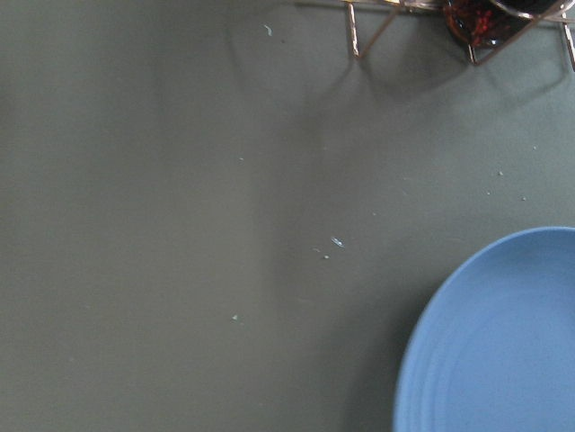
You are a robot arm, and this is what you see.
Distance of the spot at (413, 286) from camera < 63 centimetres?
Yes

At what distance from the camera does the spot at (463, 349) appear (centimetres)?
25.4 centimetres

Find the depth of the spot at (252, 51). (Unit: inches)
10.2 inches

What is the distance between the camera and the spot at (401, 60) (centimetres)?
28.2 centimetres

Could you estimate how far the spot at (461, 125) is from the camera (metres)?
0.284 metres

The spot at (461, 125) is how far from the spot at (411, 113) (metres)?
0.037 metres

